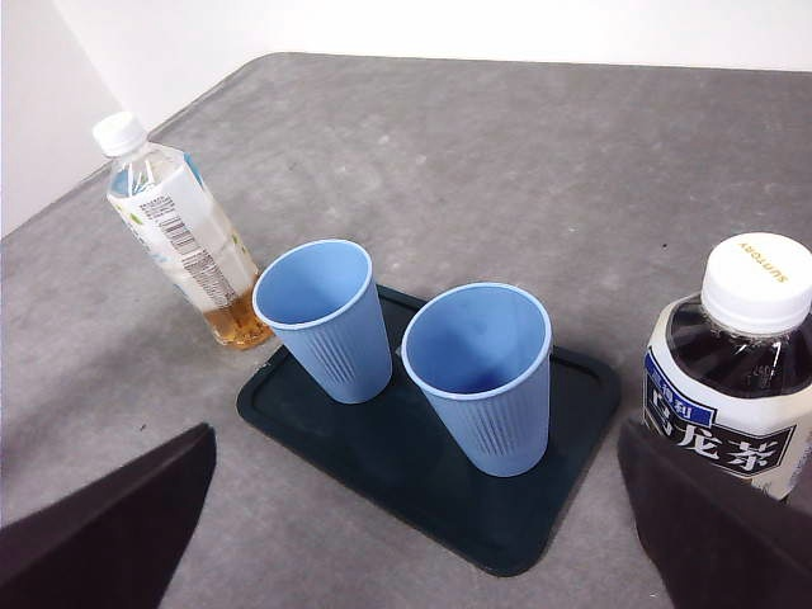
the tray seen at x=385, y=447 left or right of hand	Left
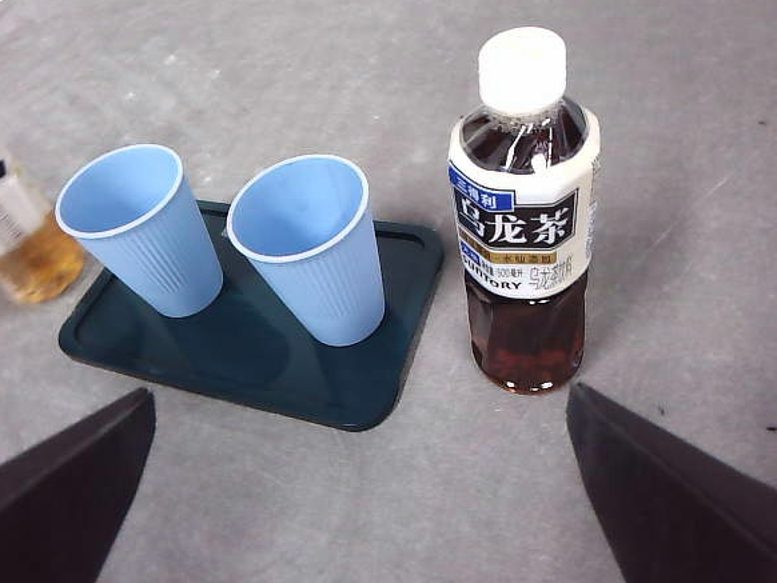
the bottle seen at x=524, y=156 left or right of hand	Right
